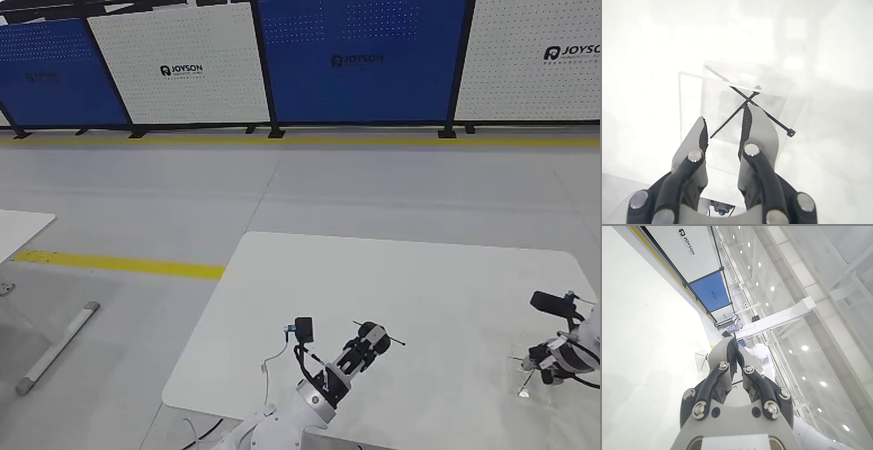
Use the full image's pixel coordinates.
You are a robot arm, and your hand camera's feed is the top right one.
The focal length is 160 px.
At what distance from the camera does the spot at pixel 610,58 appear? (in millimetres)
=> 161 mm
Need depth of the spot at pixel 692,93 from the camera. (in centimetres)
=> 15.7 cm
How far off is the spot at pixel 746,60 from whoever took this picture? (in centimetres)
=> 13.1 cm
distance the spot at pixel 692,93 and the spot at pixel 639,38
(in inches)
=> 2.9 in
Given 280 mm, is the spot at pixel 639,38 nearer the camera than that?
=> yes
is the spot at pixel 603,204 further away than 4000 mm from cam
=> no
